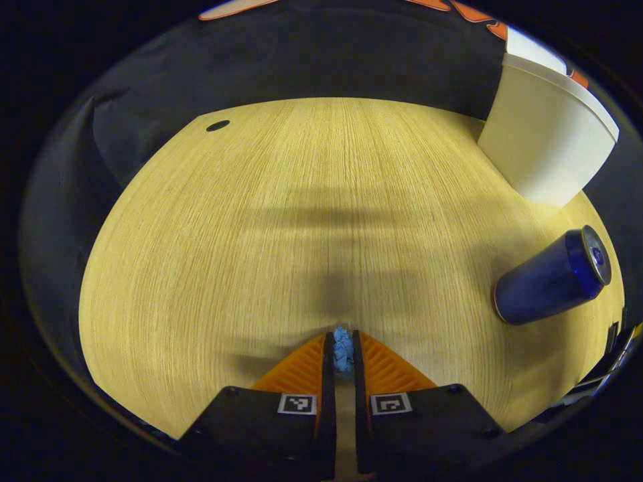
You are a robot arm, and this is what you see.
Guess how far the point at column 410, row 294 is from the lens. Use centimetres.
About 16.0 centimetres
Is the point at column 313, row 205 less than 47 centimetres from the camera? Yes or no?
Yes
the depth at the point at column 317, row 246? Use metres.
About 0.190 metres
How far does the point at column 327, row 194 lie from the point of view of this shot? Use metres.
About 0.224 metres
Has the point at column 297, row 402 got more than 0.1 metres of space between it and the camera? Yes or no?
No
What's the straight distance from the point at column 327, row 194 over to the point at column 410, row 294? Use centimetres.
About 14.1 centimetres
